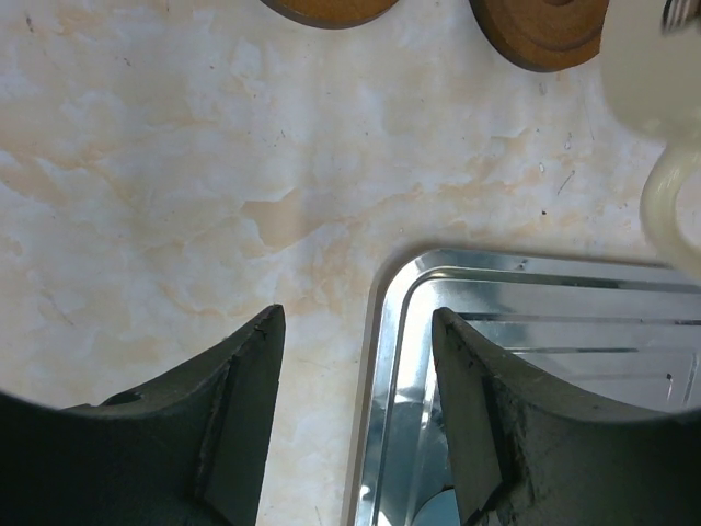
If I'm looking through this camera, how far away is the steel tray at x=526, y=329? In centimeters, please.
=> about 28.5 centimeters
Is distance camera to the spot at pixel x=220, y=233 smaller than 9 centimeters? Answer yes or no.
=> no
The spot at pixel x=183, y=448 and the spot at pixel x=187, y=216: how much farther off is the second one? In centimeters, please.
=> about 14.5 centimeters
Determine whether the spot at pixel x=176, y=151 is positioned at a distance of less than 30 centimeters from the camera. Answer yes or no.
=> yes
